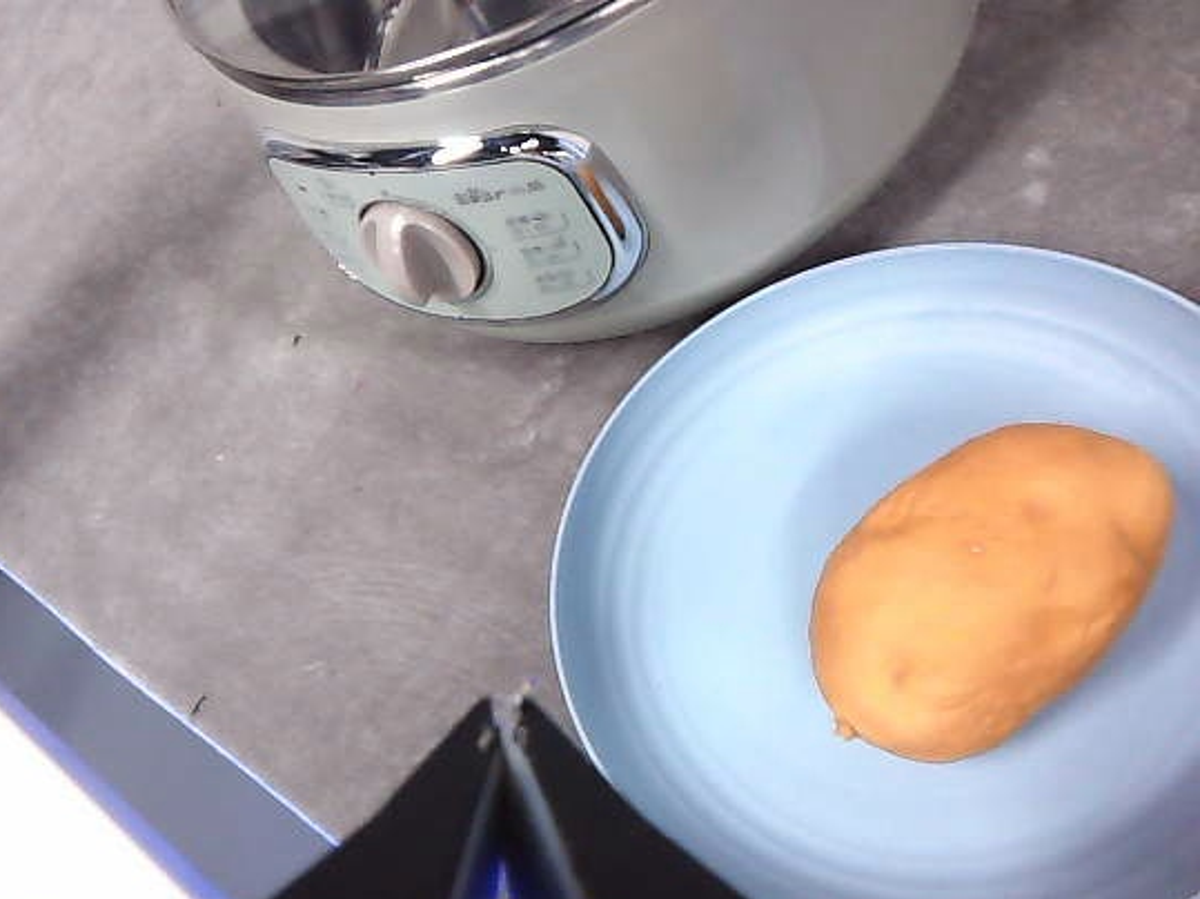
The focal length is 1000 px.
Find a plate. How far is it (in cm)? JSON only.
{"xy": [711, 512], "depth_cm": 31.8}
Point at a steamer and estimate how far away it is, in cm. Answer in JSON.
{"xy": [778, 134], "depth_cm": 27.7}
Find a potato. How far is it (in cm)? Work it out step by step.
Pixel: (994, 588)
Opposite edges: (831, 708), (1151, 456)
Size in pixels = √((1151 − 831)² + (708 − 456)²) = 407 px
Actual size ≈ 9.2 cm
Distance from the camera = focal length × actual size / size in pixels = 1000 × 9.2 / 407 = 22.6 cm
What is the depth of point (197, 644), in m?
0.390
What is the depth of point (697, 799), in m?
0.283
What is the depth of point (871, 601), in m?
0.237
